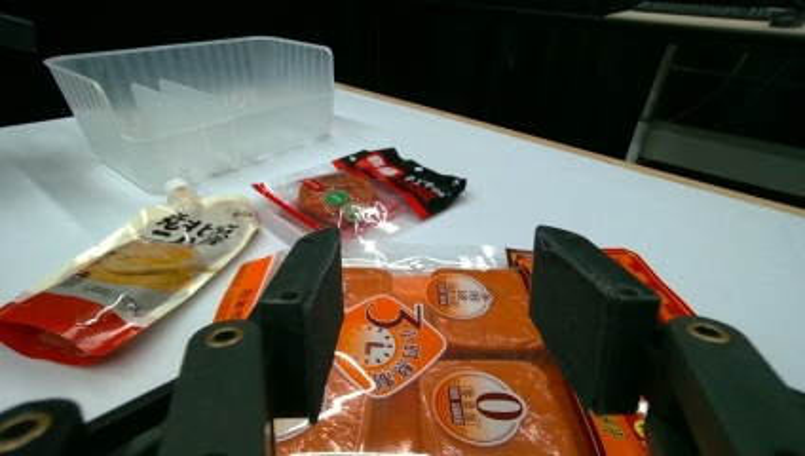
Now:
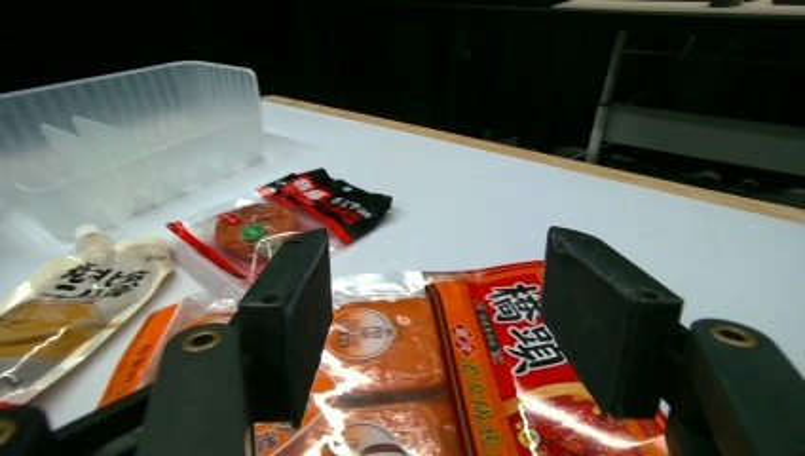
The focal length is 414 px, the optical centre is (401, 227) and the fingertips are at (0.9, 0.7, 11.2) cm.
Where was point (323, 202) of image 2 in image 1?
[397, 179]
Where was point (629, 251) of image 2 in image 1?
[705, 250]
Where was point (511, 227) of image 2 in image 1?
[586, 218]
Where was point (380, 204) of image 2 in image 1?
[454, 185]
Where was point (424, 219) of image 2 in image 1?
[497, 203]
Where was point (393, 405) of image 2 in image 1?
[500, 361]
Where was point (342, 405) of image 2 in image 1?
[450, 356]
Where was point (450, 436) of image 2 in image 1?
[560, 393]
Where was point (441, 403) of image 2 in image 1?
[546, 364]
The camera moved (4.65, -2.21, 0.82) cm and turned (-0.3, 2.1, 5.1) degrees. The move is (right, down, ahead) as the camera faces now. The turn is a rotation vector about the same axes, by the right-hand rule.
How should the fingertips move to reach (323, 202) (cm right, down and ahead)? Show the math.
Match in image 1: (397, 179)
Lens distortion: small
Without the rotation = (397, 179) rotated by (0.3, -2.1, -5.1) degrees = (377, 178)
Disparity in x = 377 - 323 = 54 px
Pixels from centre = 377 - 401 = -24 px
Depth = (focal length · move right - pixels from centre · move ahead) / disparity = (414 · 4.65 - (-24) · 0.82) / 54 = (1925.1 - (-19.68)) / 54 = 1944.78 / 54 = 36.0 cm
Right of the camera = (x - centre x) · depth / focal length = (323 - 401) · 36.0 / 414 = -6.8 cm
Down from the camera = (y - centre y) · depth / focal length = (202 - 227) · 36.0 / 414 = -2.2 cm
From the fingertips = (right, down, depth) - fingertips = (-6.8, -2.2, 36.0) - (0.9, 0.7, 11.2) = (-7.7, -2.9, 24.8) cm
Would closing now pinch that exact spot? no
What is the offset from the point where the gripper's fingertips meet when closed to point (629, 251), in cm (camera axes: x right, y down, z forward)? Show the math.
Match in image 1: (705, 250)
Lens distortion: small
Without the rotation = (705, 250) rotated by (0.3, -2.1, -5.1) degrees = (683, 222)
Disparity in x = 683 - 629 = 54 px
Pixels from centre = 683 - 401 = 282 px
Depth = (focal length · move right - pixels from centre · move ahead) / disparity = (414 · 4.65 - 282 · 0.82) / 54 = (1925.1 - 231.24) / 54 = 1693.86 / 54 = 31.4 cm
Right of the camera = (x - centre x) · depth / focal length = (629 - 401) · 31.4 / 414 = 17.3 cm
Down from the camera = (y - centre y) · depth / focal length = (251 - 227) · 31.4 / 414 = 1.8 cm
From the fingertips = (right, down, depth) - fingertips = (17.3, 1.8, 31.4) - (0.9, 0.7, 11.2) = (16.4, 1.1, 20.2) cm
Would closing now pinch that exact spot? no
